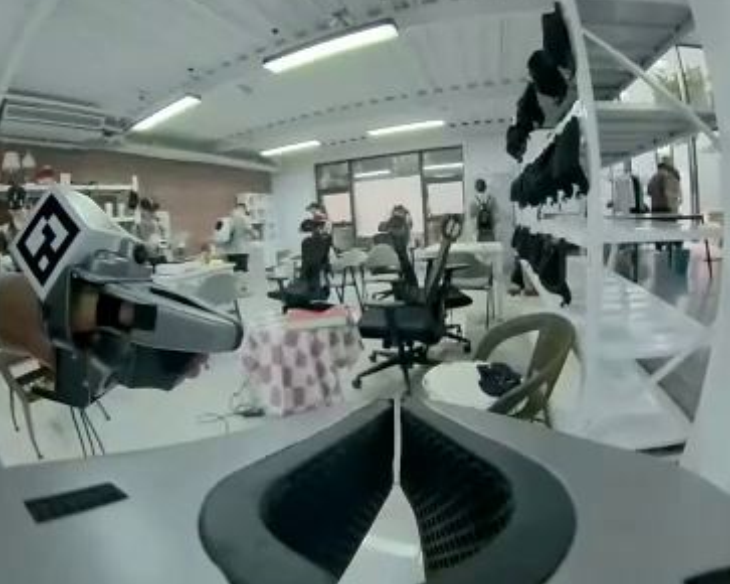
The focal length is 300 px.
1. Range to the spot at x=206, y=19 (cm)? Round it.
178 cm
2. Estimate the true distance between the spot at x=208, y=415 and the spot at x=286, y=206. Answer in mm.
3620 mm
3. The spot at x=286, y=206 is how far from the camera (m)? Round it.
4.70 m
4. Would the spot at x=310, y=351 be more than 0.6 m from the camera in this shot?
Yes
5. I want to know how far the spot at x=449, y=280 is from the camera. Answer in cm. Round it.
214 cm
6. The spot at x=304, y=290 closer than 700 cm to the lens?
Yes
